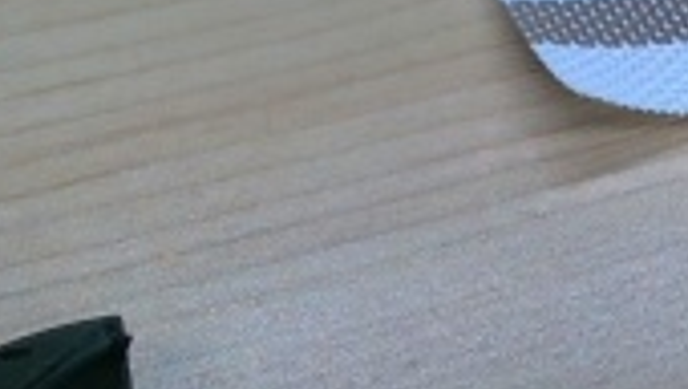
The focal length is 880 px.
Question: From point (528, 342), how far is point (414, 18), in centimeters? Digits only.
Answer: 5.4

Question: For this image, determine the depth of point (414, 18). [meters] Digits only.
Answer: 0.133

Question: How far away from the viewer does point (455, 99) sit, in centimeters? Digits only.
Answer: 12.5

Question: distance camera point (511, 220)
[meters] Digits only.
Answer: 0.113

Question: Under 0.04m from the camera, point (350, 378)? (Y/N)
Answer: N.

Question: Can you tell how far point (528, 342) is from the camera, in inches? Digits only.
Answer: 4.1

